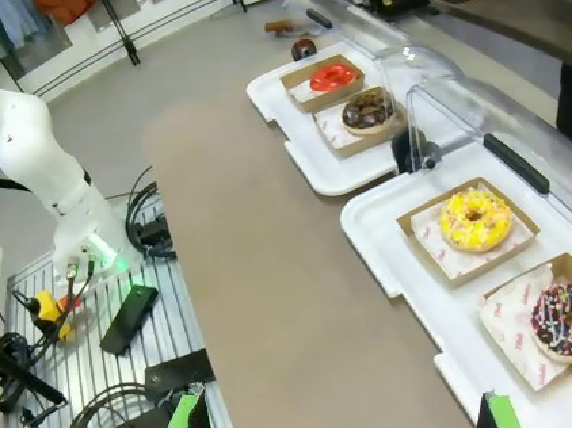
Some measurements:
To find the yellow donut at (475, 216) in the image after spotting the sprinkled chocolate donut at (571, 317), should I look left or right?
left
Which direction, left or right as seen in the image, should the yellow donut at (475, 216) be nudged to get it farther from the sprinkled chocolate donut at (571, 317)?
left
